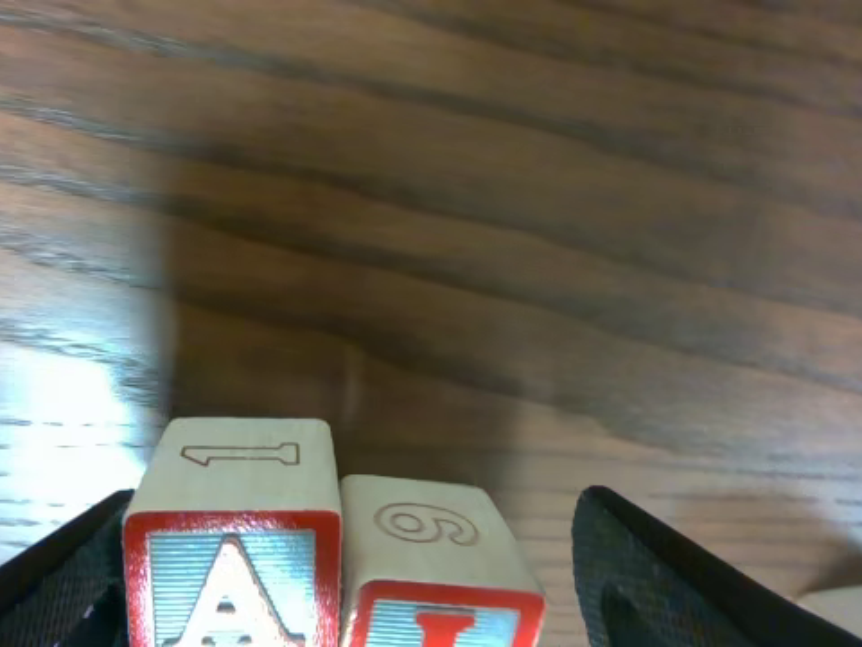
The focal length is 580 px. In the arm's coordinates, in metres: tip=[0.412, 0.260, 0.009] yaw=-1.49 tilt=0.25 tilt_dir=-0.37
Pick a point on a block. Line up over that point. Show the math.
Block: pixel (234, 554)
Where the gripper would land: (352, 535)
Gap right in the picture ≈ -0.017 m
Gap up in the picture ≈ 0.007 m (measured in the arm's xy plane; from this camera angle, the point appears below the landing spot)
Picture right, in the arm's axes = (cos(yaw), sin(yaw)) = (cos(-1.49), sin(-1.49)) = (0.081, -0.997)
Picture up, in the arm's axes = (-sin(yaw), cos(yaw)) = (0.997, 0.081)
Move = gap right · picture right + gap up · picture up = -0.017 · (0.081, -0.997) + 0.007 · (0.997, 0.081) = (0.006, 0.018) m
Target = tip + move = (0.412, 0.260) + (0.006, 0.018) = (0.418, 0.278) m
Length of the move = √(0.006² + 0.018²) = 0.019 m
Already lined up (within 0.02 m)? 0.019 < 0.02, so yes
